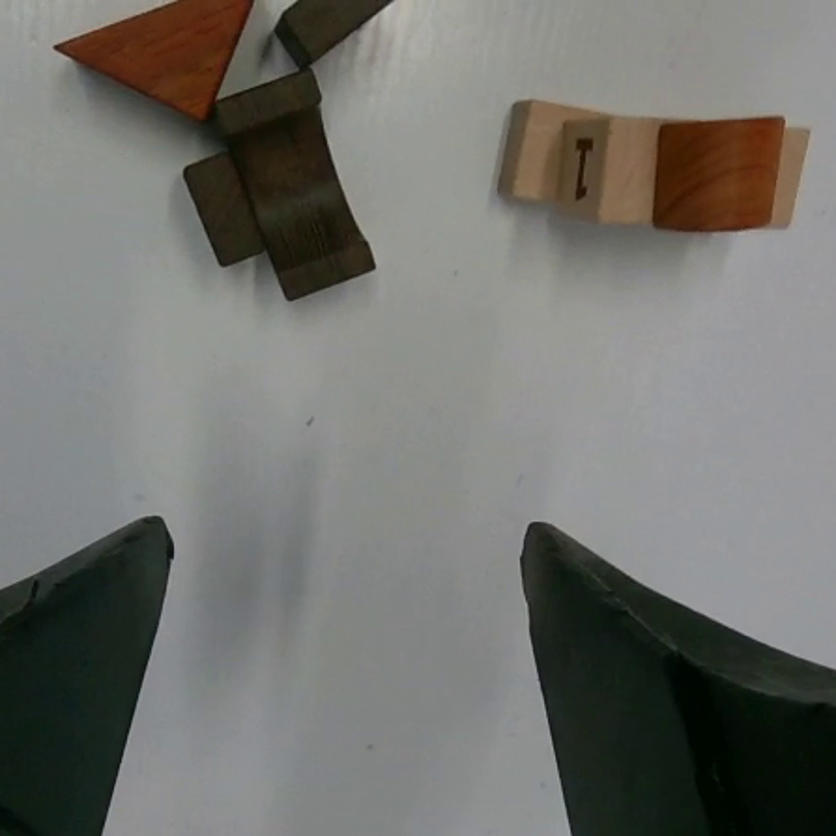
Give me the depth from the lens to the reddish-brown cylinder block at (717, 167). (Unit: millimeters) Its depth is about 203 mm.
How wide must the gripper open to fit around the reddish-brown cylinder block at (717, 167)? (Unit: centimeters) Just about 3.3 cm.
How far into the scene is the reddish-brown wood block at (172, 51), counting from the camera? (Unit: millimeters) The camera is 194 mm from the reddish-brown wood block at (172, 51).
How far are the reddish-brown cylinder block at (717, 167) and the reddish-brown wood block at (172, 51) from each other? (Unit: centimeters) Close to 15.2 cm.
